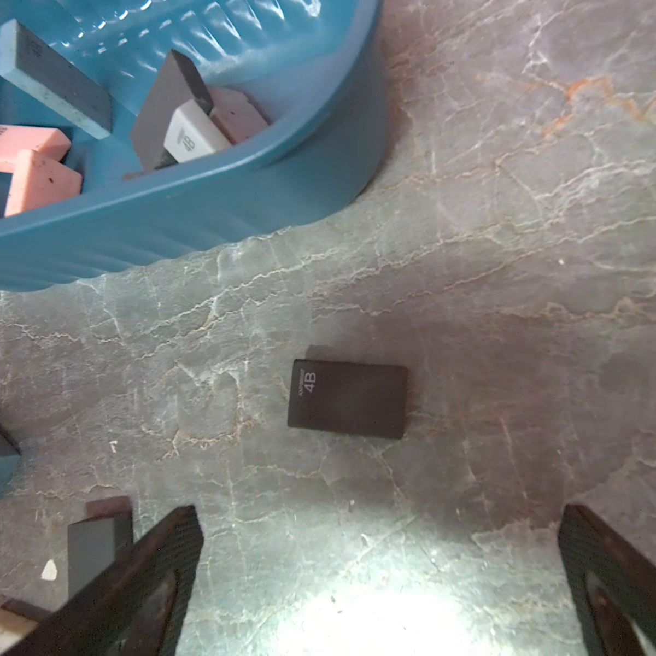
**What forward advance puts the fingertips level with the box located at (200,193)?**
Roughly 5.1 centimeters

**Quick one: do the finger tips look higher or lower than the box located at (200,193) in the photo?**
Lower

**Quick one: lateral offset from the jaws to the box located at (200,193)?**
Left: 5.4 centimeters

